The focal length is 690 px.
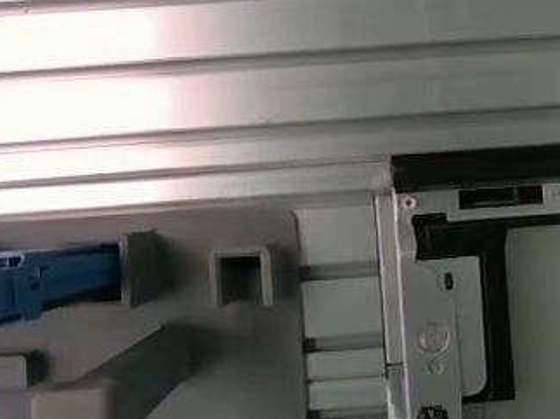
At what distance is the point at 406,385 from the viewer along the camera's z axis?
209mm

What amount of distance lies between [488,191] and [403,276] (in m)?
0.038

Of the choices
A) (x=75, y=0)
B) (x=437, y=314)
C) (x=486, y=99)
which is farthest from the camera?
(x=75, y=0)

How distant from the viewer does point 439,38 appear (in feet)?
1.226

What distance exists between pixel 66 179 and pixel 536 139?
26.2 cm

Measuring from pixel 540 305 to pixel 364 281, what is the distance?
0.166 meters

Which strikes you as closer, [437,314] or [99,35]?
[437,314]

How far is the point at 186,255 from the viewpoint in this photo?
0.383m

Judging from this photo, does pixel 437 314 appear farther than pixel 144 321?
No

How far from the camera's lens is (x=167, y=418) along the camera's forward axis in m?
0.381

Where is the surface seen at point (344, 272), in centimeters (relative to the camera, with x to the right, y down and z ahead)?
(3.6, 3.5, 38.1)

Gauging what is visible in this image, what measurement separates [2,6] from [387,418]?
0.314 m

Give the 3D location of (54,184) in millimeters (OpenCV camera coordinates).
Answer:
(-123, -14, 396)

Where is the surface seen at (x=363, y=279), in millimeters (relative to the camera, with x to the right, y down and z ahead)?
(46, 39, 378)

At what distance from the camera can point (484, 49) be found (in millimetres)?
371

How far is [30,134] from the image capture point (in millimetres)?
398

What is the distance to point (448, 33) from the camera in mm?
373

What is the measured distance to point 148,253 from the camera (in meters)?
0.374

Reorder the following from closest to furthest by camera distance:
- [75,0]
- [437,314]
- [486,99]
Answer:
[437,314] < [486,99] < [75,0]

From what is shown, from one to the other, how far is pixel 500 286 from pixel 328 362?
7.35 inches

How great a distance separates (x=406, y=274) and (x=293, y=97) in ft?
0.641

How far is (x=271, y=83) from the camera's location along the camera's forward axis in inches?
15.11
